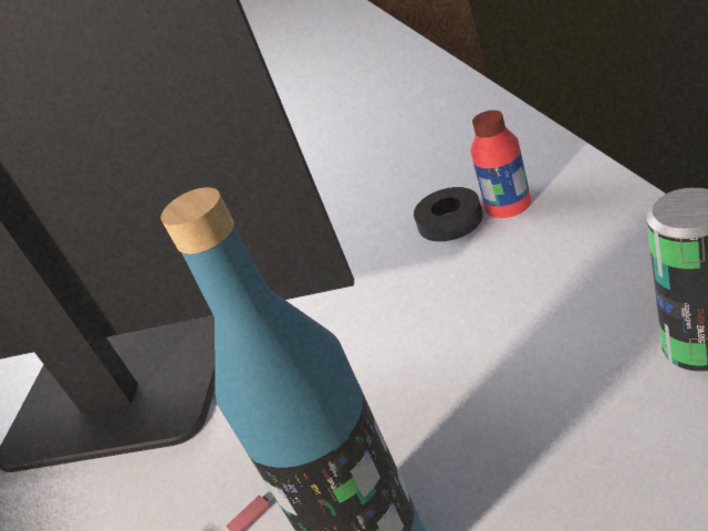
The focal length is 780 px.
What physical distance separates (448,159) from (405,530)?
1.725 feet

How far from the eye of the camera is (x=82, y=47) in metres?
0.55

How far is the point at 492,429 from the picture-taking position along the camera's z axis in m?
0.59

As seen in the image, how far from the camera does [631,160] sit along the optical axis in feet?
6.57

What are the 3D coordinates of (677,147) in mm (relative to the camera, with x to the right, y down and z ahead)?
(823, -300, 1982)

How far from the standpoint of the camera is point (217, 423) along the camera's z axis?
696 mm

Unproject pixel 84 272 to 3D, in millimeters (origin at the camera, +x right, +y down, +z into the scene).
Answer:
(-234, 6, 678)

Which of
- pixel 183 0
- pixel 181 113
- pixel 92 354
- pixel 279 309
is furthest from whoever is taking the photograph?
pixel 92 354

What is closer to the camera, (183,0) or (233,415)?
(233,415)

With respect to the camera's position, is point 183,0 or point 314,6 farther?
point 314,6

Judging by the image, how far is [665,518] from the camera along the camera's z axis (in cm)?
49.6

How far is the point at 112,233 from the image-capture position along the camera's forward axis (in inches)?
25.56

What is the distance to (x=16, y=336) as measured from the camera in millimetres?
733

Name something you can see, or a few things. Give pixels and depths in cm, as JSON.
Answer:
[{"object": "monitor", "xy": [100, 198], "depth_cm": 62.8}, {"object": "plug", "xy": [250, 513], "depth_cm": 59.6}, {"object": "bottle", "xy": [288, 387], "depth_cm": 40.2}]

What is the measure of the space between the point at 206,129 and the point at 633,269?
0.38 m

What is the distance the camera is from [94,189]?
623 mm

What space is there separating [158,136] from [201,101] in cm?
4.8

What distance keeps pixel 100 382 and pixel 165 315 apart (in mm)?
94
